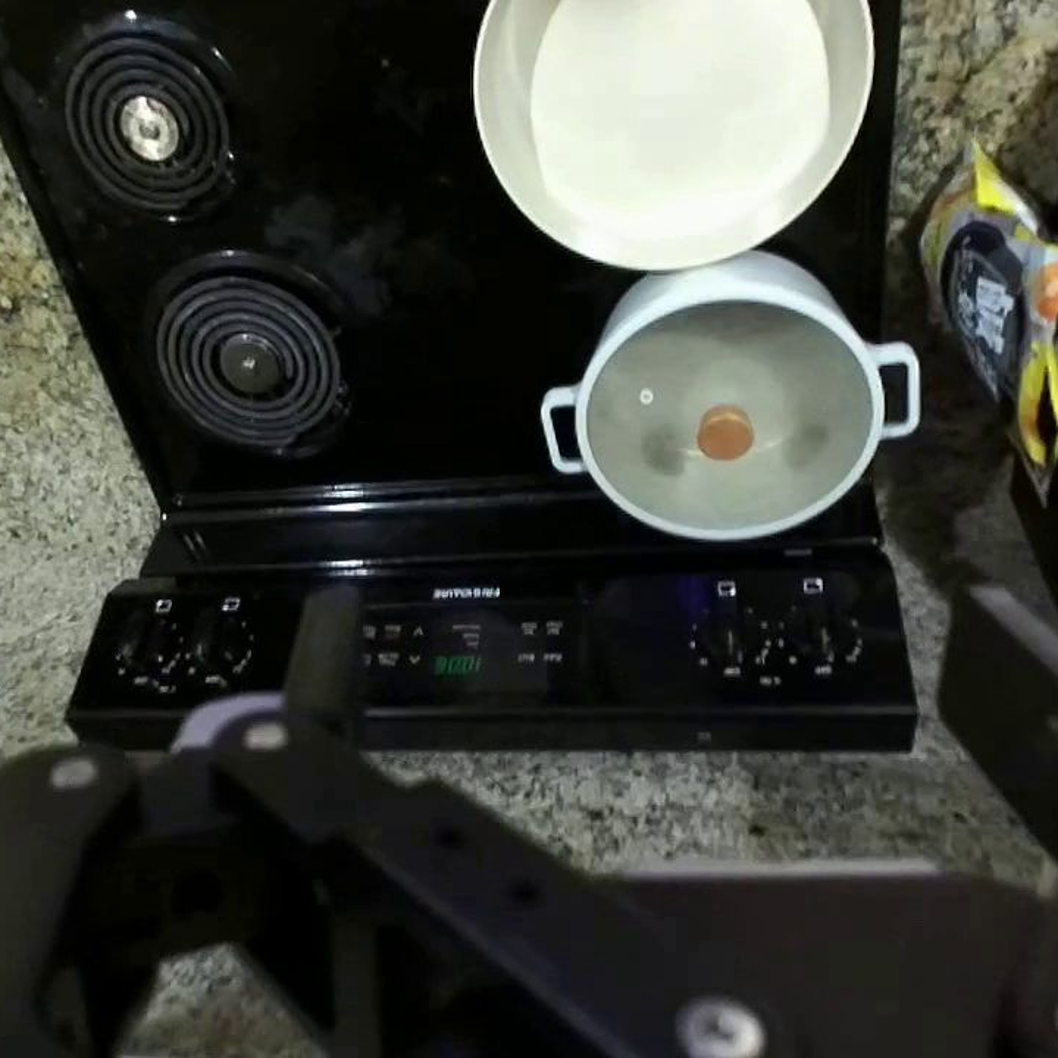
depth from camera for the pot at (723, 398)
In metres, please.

roughly 0.913 m

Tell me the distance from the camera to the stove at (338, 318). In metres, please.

roughly 1.023 m

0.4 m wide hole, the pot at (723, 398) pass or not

yes

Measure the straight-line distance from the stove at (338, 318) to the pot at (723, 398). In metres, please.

roughly 0.367 m

